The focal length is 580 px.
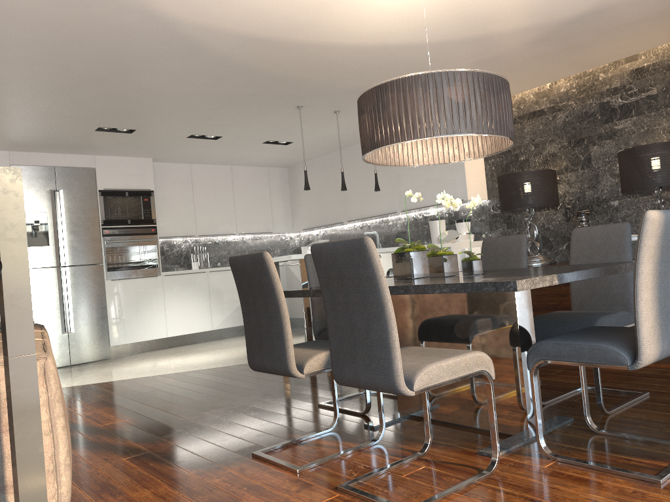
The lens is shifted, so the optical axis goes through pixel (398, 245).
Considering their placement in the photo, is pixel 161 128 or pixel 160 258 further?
pixel 160 258

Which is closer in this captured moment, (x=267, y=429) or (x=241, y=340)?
(x=267, y=429)

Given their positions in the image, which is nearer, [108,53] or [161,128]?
[108,53]

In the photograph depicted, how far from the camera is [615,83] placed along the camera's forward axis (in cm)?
547

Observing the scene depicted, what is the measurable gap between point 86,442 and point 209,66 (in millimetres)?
2789

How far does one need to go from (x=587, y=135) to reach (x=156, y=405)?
179 inches

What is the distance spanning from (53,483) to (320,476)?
98 centimetres

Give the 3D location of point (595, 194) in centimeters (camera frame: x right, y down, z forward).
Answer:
(194, -50, 569)

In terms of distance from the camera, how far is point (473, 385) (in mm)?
2826

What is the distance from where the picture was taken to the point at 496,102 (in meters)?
2.73

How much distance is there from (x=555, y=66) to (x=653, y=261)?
12.0 feet

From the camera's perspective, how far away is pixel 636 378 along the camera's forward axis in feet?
11.8

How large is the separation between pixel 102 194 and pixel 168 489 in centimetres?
564

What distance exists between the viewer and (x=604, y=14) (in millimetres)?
4153

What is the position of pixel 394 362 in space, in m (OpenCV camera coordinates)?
(-0.01, 0.40, 1.98)

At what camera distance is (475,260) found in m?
2.85

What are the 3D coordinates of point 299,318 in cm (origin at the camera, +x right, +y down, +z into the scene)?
(-148, 109, 858)

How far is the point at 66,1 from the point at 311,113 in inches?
118

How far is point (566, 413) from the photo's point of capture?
2975 millimetres

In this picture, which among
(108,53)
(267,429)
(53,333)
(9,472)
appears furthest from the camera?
(53,333)

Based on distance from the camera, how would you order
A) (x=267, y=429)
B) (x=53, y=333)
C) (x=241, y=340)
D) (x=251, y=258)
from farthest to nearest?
(x=241, y=340) > (x=53, y=333) > (x=267, y=429) > (x=251, y=258)

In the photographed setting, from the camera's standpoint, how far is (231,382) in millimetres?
4736

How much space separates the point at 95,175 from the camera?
23.2ft
